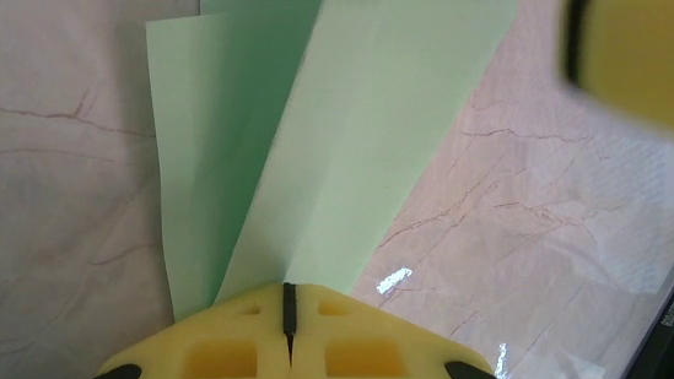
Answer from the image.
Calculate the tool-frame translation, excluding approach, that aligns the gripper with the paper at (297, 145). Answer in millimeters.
To center the paper at (297, 145) on the tool axis, the gripper moves 1 millimeter to the right and 29 millimeters up.
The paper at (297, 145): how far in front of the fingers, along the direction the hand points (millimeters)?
Along where the gripper points, the separation between its tips and the paper at (297, 145) is 14 millimeters.
